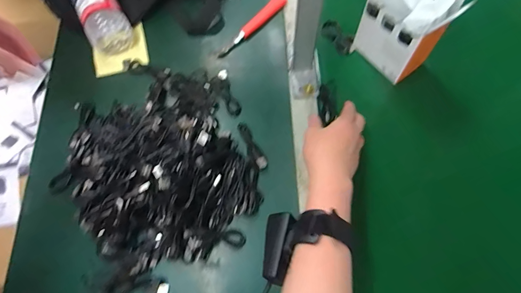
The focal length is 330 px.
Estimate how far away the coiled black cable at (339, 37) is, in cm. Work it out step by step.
Edges: (322, 25), (350, 51)
True size: about 6.5 cm
Size in pixels = sqrt((350 - 322)^2 + (51 - 25)^2) = 38 px
Depth = focal length * true size / size in pixels = 330 * 6.5 / 38 = 56.4 cm
